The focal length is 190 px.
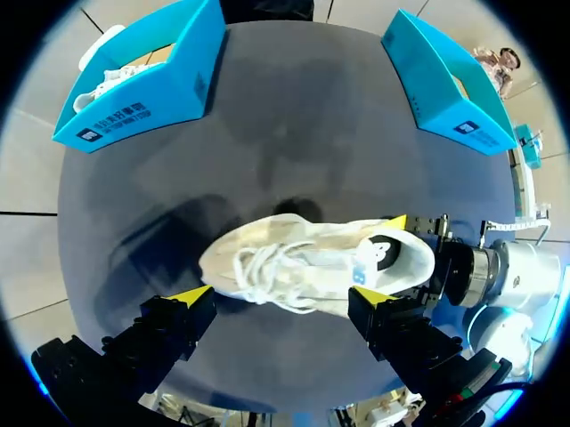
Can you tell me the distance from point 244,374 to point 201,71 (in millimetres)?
549

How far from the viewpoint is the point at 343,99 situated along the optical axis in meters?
0.28

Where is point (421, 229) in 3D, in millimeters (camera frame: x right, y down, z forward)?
(182, 15, 200)

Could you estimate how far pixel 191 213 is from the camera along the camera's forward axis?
26.7 centimetres

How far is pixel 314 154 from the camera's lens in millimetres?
272

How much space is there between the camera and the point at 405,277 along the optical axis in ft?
0.60

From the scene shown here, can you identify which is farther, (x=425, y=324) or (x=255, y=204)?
(x=255, y=204)

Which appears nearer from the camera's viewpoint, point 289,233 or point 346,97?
point 289,233

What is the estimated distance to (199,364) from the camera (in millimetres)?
262

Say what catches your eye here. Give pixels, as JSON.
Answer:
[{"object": "laces", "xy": [266, 267]}]

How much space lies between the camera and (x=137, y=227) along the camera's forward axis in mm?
264

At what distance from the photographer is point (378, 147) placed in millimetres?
275

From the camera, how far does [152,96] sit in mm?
177

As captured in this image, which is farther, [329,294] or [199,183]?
[199,183]

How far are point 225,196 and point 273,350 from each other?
10.66 inches

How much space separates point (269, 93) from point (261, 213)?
0.675 ft

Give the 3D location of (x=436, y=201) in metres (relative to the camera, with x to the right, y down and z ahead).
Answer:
(0.299, -0.031, 0.277)

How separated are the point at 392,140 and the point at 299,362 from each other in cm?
43.4
